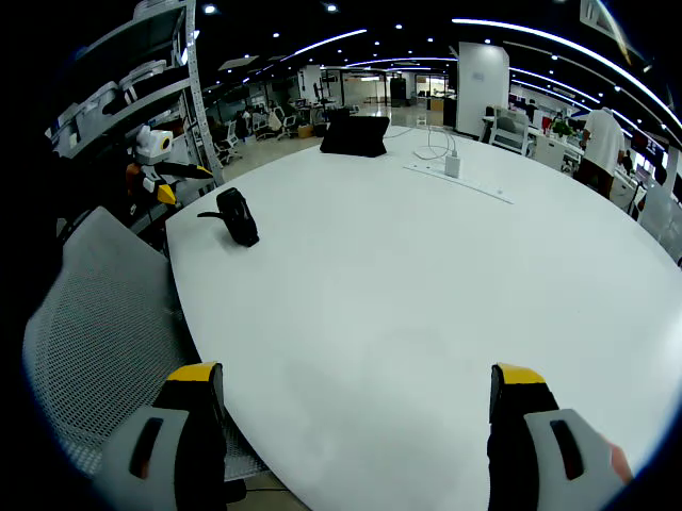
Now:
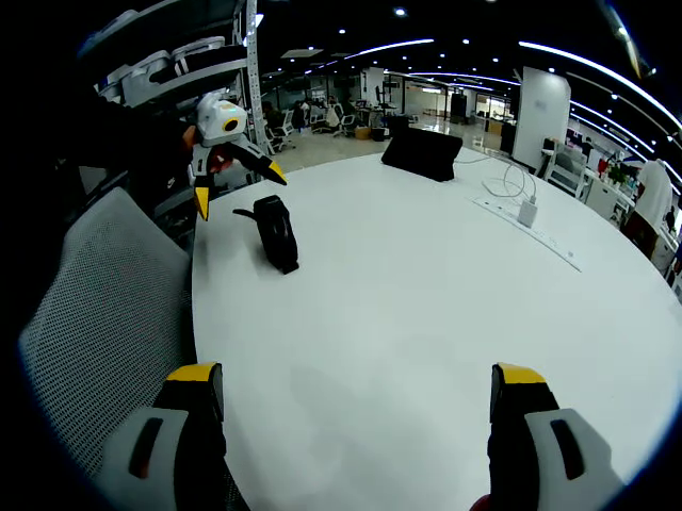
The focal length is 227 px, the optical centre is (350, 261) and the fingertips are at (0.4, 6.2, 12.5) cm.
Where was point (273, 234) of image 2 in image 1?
[235, 216]
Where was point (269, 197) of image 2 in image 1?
[227, 190]
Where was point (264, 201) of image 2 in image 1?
[224, 193]
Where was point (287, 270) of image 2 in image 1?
[251, 243]
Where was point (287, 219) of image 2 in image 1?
[245, 204]
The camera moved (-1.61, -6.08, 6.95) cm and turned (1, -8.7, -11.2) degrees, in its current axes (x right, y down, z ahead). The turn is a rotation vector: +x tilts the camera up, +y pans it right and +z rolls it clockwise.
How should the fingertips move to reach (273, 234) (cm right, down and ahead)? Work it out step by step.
Same point in image 1: (235, 216)
Lens distortion: too large to triangulate
Depth by eye ≈ 28.6 cm
Right of the camera ≈ -10.1 cm
Down from the camera ≈ -3.6 cm
Offset = (right, down, depth) - fingertips = (-10.1, -3.6, 28.6) - (0.4, 6.2, 12.5) = (-10.5, -9.8, 16.1) cm
Between the fingers? no
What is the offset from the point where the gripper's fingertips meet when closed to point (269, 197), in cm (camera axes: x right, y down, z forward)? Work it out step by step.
Same point in image 1: (227, 190)
Lens distortion: too large to triangulate
Depth by eye ≈ 29.5 cm
Right of the camera ≈ -11.4 cm
Down from the camera ≈ -9.0 cm
Offset = (right, down, depth) - fingertips = (-11.4, -9.0, 29.5) - (0.4, 6.2, 12.5) = (-11.8, -15.2, 17.0) cm
Between the fingers? no
